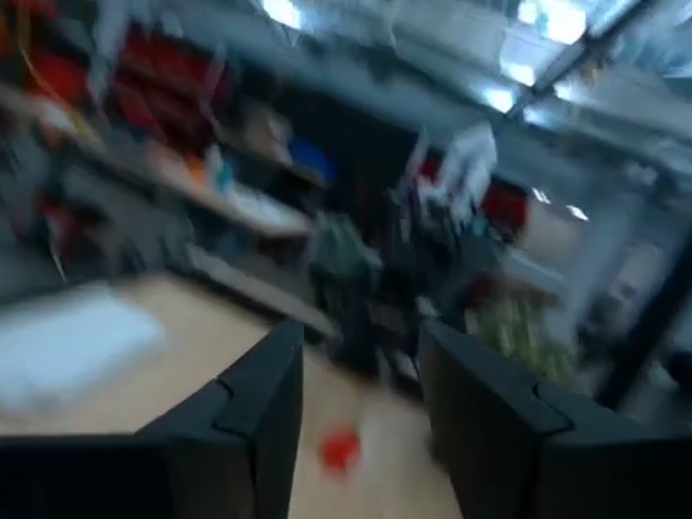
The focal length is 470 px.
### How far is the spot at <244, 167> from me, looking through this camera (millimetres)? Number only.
3794

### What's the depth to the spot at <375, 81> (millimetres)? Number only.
3868

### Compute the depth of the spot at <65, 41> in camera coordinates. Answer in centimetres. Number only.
261.0

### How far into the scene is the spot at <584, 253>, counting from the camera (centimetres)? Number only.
394.5

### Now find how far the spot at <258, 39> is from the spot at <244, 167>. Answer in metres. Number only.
1.041

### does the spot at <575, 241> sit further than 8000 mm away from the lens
no

